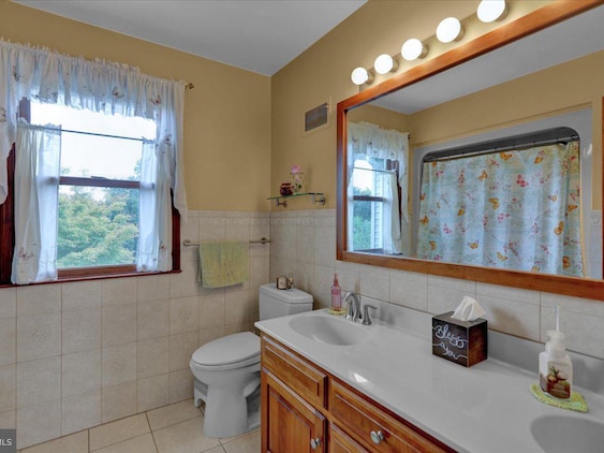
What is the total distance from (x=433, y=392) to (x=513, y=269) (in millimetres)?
535

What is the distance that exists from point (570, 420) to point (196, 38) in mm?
2568

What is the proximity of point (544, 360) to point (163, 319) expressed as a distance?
2.09 meters

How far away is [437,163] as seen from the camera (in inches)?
57.2

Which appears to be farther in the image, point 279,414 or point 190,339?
point 190,339

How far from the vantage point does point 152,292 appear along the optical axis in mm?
2120

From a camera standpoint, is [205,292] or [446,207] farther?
[205,292]

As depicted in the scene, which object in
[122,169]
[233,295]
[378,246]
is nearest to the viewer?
[378,246]

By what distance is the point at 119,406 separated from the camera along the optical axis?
2013 mm

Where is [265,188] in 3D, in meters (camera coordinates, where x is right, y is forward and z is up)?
(-0.31, 2.62, 0.32)

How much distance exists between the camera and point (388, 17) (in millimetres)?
1615

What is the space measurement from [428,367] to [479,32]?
4.22 feet

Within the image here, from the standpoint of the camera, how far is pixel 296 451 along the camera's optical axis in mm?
1329

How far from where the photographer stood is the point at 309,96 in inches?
85.3

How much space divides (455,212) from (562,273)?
0.43m

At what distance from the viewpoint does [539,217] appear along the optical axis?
1.14m

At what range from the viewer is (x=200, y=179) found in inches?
90.7

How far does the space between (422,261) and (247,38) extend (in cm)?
179

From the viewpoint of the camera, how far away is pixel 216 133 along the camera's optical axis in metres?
2.38

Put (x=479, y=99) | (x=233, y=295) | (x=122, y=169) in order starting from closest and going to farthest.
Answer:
(x=479, y=99) < (x=122, y=169) < (x=233, y=295)

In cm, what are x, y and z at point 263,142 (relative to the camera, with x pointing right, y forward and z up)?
(-33, 261, 70)

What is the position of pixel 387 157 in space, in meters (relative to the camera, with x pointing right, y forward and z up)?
(0.44, 1.66, 0.36)
